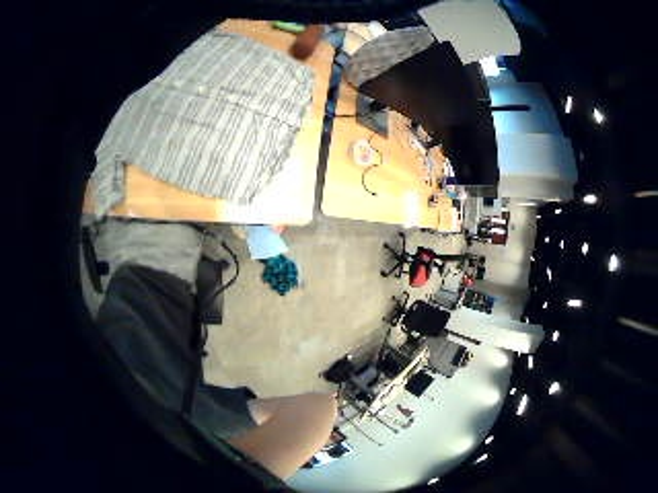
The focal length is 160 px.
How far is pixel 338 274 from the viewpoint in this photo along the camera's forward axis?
5.483 ft

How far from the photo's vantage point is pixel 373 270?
1.953 metres

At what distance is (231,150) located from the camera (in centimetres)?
33.9

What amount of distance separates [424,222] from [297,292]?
49.91 inches

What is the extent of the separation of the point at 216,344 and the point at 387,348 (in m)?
3.005

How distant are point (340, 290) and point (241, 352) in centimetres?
124.9

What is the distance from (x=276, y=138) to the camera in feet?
1.312

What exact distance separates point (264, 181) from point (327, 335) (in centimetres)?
194.7

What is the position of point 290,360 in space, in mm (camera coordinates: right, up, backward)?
(-475, -1570, -1427)

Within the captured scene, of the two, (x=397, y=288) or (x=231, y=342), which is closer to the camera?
(x=231, y=342)

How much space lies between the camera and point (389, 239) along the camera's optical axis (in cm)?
208.2

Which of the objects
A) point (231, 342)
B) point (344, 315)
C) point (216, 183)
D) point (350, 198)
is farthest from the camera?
point (344, 315)

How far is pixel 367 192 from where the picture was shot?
2.286 ft

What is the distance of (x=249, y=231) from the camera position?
1.147 meters

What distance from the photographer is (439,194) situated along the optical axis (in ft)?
3.748

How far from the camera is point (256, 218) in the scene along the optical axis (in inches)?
16.01

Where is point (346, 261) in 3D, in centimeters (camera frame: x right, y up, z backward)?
(15.6, -41.1, -171.5)

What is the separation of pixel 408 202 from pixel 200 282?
1.080 metres

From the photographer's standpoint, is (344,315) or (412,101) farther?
(344,315)

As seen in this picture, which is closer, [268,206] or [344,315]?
[268,206]

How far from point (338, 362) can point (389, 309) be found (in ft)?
3.769

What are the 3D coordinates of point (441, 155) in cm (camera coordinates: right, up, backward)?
(99.6, 64.0, -119.8)

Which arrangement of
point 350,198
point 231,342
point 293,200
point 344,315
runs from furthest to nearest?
point 344,315 → point 231,342 → point 350,198 → point 293,200
